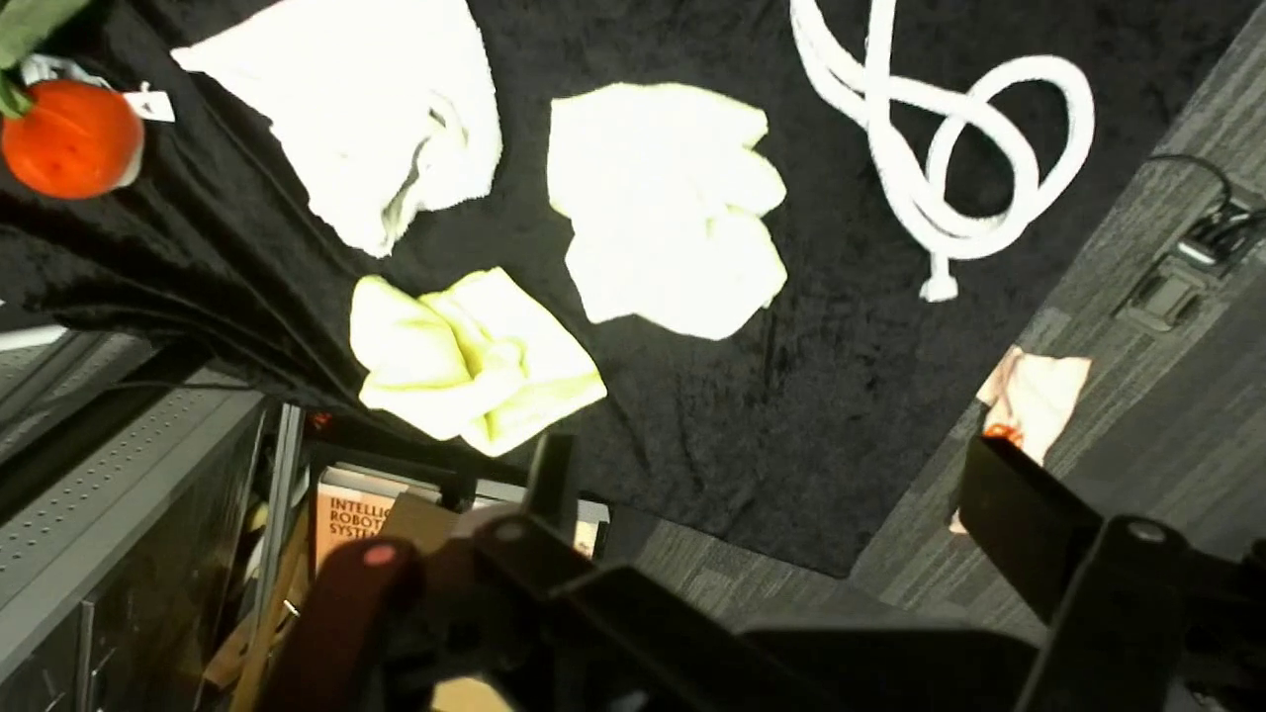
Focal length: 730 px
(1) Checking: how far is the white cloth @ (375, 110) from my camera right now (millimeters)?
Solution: around 479 mm
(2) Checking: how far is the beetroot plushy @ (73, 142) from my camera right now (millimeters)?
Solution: around 472 mm
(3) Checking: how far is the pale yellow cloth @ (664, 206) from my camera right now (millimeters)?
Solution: around 474 mm
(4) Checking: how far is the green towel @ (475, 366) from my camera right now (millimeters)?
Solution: around 558 mm
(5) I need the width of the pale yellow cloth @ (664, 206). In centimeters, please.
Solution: around 15.2 cm
